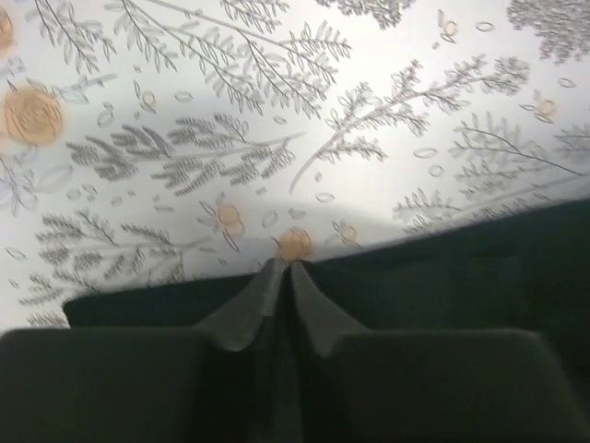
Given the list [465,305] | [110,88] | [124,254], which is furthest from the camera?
[465,305]

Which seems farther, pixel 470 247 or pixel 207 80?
pixel 470 247

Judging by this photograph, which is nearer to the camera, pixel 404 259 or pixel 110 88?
pixel 110 88

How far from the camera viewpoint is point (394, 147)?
0.181 metres

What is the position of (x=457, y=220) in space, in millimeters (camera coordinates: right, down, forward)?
(91, -3, 193)

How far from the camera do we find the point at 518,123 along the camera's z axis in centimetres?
18.0

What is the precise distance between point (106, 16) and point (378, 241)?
0.556ft

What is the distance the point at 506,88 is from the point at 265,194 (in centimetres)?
13.0

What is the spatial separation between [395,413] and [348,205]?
15.7cm

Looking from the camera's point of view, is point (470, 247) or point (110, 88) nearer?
point (110, 88)

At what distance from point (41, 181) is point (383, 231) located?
17.7cm

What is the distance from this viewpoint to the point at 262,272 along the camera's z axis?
130 millimetres

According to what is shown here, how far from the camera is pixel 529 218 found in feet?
0.634

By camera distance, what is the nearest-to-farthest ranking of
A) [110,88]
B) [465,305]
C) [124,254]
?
1. [110,88]
2. [124,254]
3. [465,305]

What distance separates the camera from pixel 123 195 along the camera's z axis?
0.183 m

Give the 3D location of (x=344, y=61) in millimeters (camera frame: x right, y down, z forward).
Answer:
(27, -77, 170)

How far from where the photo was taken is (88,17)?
0.529ft

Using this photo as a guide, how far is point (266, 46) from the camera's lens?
0.548 ft

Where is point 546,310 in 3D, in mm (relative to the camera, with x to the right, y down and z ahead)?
(157, 52, 217)

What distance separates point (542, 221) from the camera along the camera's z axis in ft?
0.633

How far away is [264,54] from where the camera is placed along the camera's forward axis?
0.168 m

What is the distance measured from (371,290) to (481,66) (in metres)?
0.123

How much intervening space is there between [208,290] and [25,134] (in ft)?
0.386
